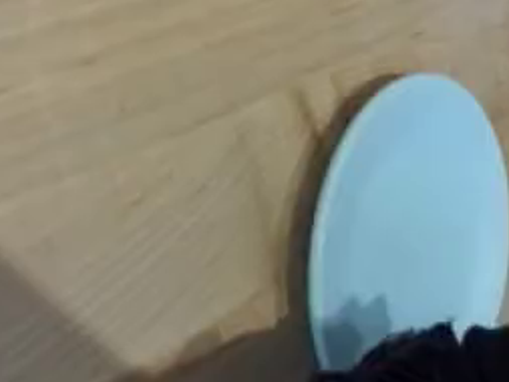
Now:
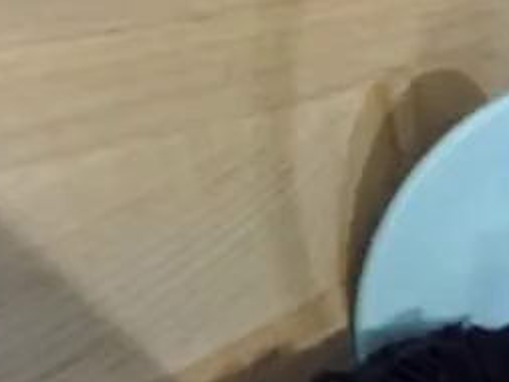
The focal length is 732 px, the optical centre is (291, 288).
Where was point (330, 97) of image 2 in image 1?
[239, 110]
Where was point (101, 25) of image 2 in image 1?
out of view
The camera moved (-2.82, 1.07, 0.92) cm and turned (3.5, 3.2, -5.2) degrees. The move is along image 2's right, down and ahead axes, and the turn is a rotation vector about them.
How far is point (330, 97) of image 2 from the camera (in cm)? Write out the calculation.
In image 1: (239, 110)
Lens distortion: small
Corrected for the turn = (239, 110) rotated by (-3.5, -3.2, 5.2) degrees = (213, 150)
Shift in x = 213 − 330 = -117 px
Pixels from centre = 213 − 291 = -78 px
Depth = (focal length × move right − pixels from centre × move ahead) / shift = (732 × (-2.82) − (-78) × 0.92) / (-117) = (-2064.24 − (-71.76)) / (-117) = -1992.48 / (-117) = 17.0 cm
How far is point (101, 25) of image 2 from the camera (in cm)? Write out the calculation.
In image 1: out of view, so can't triangulate
Estimated depth ≈ 12.1 cm
